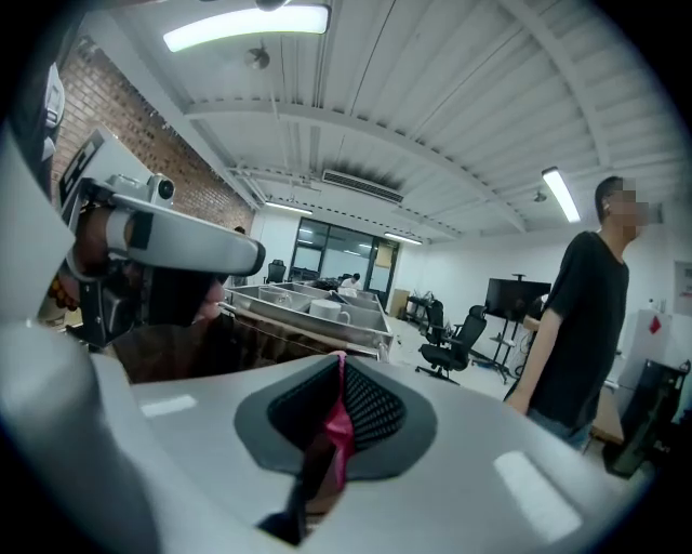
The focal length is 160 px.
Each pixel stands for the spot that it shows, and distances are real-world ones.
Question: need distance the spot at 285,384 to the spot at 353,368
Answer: Approximately 1.7 inches.

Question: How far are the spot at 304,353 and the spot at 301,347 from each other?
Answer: Approximately 0.5 inches.

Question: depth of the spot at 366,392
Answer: Approximately 3.0 inches.

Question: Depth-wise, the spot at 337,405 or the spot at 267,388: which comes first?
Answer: The spot at 267,388.

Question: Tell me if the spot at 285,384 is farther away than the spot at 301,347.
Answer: No.

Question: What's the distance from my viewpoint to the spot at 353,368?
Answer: Approximately 3.6 inches.

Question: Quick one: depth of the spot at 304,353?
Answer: Approximately 12.4 inches.

